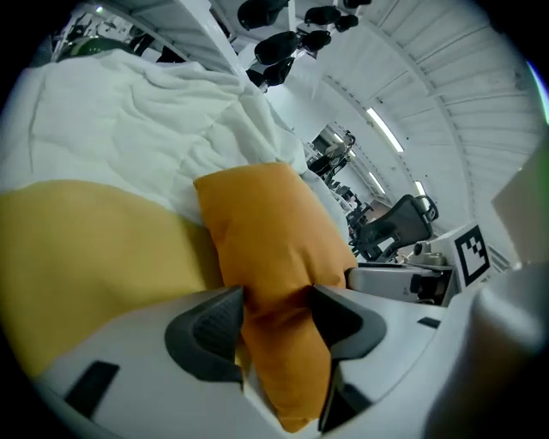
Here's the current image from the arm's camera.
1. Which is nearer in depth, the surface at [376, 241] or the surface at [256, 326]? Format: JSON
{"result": "surface at [256, 326]"}
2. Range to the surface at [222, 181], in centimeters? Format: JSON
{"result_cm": 16}
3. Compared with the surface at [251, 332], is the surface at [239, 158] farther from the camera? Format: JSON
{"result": true}
